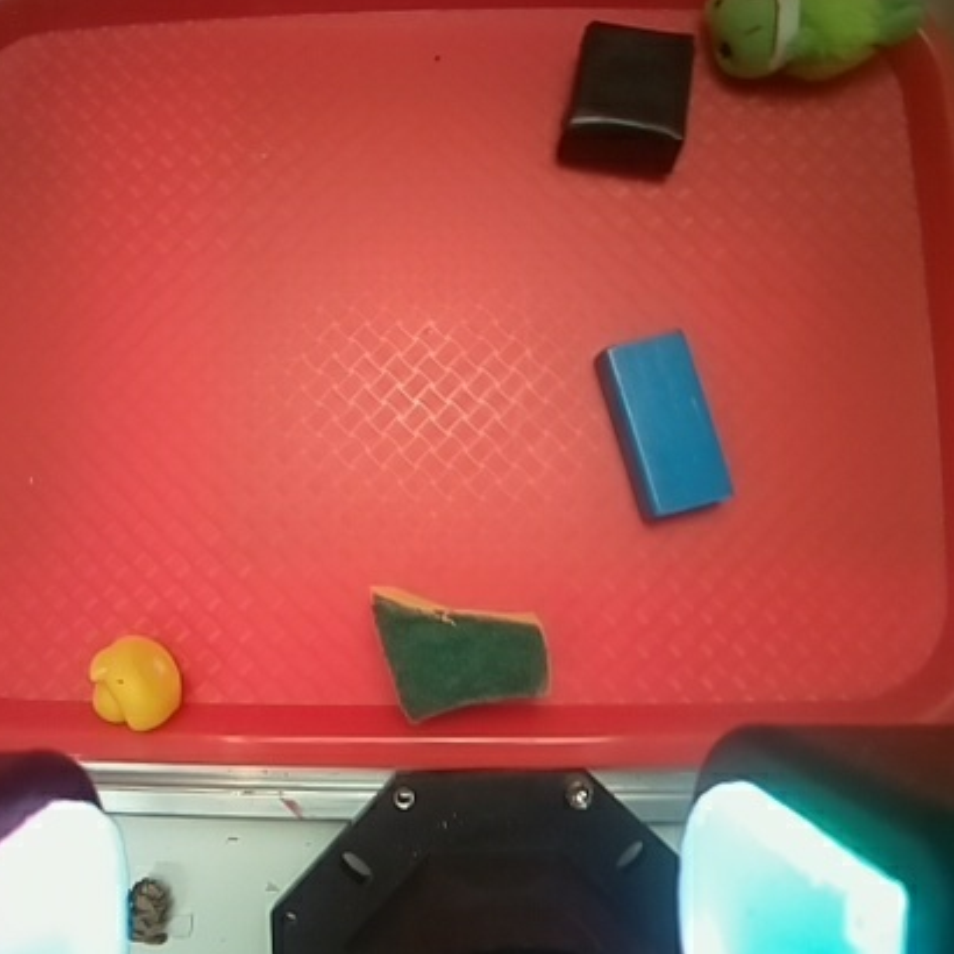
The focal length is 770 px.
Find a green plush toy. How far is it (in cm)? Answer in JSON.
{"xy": [803, 19], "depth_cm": 27.1}
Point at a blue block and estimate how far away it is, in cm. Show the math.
Position in the image: (666, 424)
Endpoints: (638, 340), (691, 512)
Apparent size = √((691 − 638)² + (512 − 340)²) = 180 px
Real size ≈ 6.4 cm
Distance = focal length × real size ÷ apparent size = 770 × 6.4 ÷ 180 = 27.4 cm
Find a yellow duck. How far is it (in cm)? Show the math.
Position in the image: (136, 682)
Endpoints: (136, 636), (136, 731)
Apparent size = 731 − 636 = 95 px
Real size ≈ 3.3 cm
Distance = focal length × real size ÷ apparent size = 770 × 3.3 ÷ 95 = 26.7 cm
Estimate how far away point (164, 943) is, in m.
0.302
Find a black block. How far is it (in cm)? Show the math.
Position in the image: (627, 98)
Endpoints: (616, 172), (638, 29)
Apparent size = √((638 − 616)² + (172 − 29)²) = 145 px
Real size ≈ 5.3 cm
Distance = focal length × real size ÷ apparent size = 770 × 5.3 ÷ 145 = 28.1 cm
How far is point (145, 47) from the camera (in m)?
0.307
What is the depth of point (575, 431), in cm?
28.6
